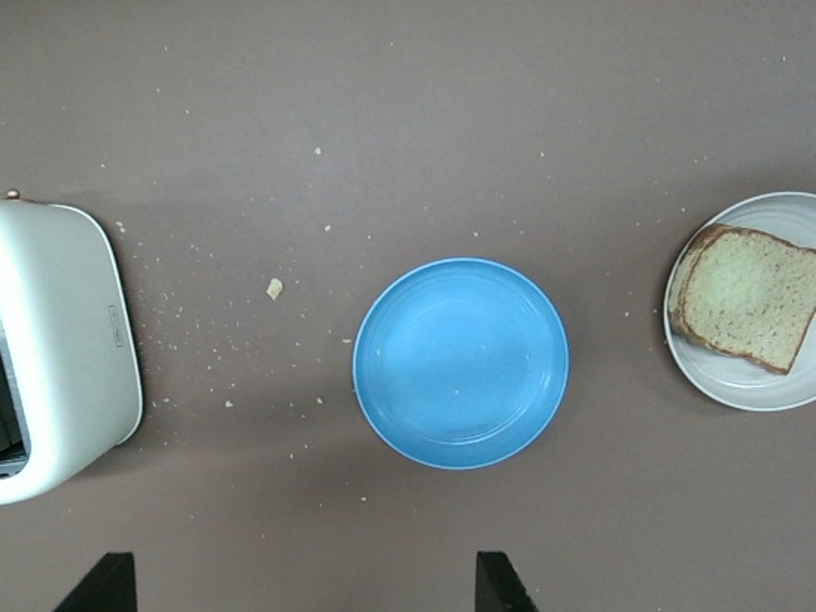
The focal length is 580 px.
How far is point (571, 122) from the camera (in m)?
0.518
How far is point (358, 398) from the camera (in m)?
0.537
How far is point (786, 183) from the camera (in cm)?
52.4
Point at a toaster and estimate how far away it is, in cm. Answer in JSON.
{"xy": [17, 283], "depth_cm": 39.2}
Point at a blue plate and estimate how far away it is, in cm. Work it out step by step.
Location: (460, 355)
Endpoints: (384, 440), (536, 288)
Span in the image = sqrt((536 - 384)^2 + (440 - 288)^2) = 215 px
Physical span: about 19.8 cm
Distance = focal length * physical span / span in the image = 580 * 19.8 / 215 = 53.4 cm
